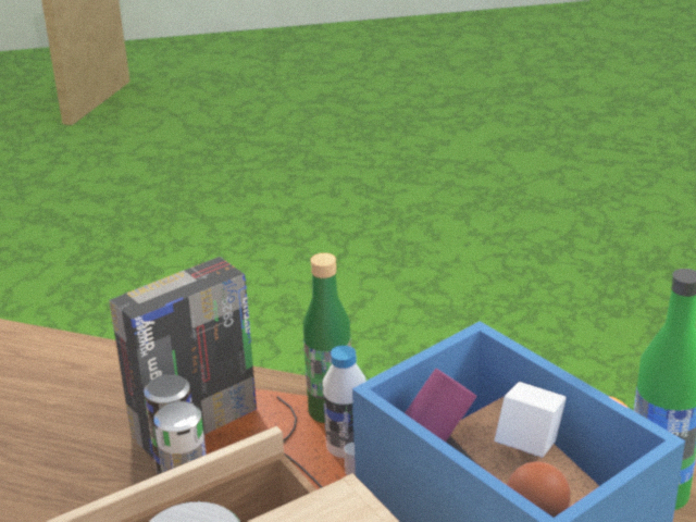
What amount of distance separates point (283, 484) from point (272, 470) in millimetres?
24

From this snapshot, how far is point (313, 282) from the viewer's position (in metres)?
1.422

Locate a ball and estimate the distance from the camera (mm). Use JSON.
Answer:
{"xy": [542, 486], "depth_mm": 1163}

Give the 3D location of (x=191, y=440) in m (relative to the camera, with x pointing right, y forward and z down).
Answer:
(-0.177, 1.314, 0.204)

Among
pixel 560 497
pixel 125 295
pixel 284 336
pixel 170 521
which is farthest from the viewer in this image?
pixel 284 336

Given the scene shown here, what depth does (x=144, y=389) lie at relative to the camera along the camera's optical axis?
1402mm

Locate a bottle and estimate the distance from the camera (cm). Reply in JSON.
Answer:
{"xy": [676, 375], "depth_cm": 125.1}

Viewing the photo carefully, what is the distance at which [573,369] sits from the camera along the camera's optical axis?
2.605 m

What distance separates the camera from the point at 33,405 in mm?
1564

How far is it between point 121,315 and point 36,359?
1.114 feet

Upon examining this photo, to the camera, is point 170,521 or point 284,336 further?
point 284,336

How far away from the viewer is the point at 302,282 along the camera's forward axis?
2962 millimetres

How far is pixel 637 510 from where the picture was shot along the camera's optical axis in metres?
1.185

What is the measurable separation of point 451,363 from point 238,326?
0.278 metres

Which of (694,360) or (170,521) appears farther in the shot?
(694,360)

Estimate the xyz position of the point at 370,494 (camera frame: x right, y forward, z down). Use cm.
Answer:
(2.2, 113.7, 22.9)

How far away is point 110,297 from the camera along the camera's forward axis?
9.607 ft

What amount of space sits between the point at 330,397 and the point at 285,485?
6.87 inches

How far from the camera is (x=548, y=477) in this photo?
1.169 metres
